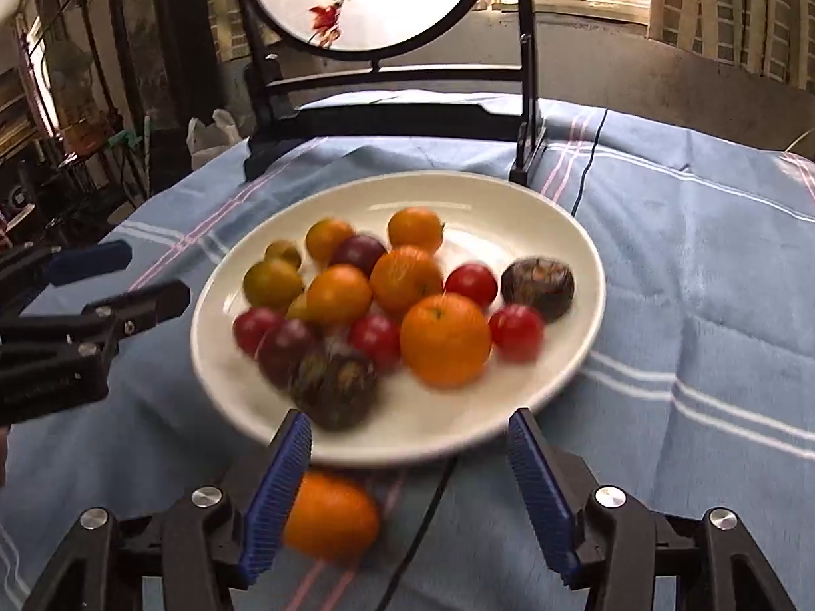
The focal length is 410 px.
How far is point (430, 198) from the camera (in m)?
0.329
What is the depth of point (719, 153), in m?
0.394
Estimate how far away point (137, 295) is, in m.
0.145
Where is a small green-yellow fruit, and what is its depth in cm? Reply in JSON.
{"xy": [283, 251], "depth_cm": 27.3}
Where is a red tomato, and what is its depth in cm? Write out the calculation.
Pixel: (517, 328)
Endpoints: (517, 305), (517, 363)
Size in the image = 363 - 305 = 58 px
True size ≈ 3.0 cm
Distance = focal length * true size / size in the image = 410 * 3.0 / 58 = 21.2 cm
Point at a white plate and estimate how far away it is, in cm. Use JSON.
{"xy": [409, 186], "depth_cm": 33.4}
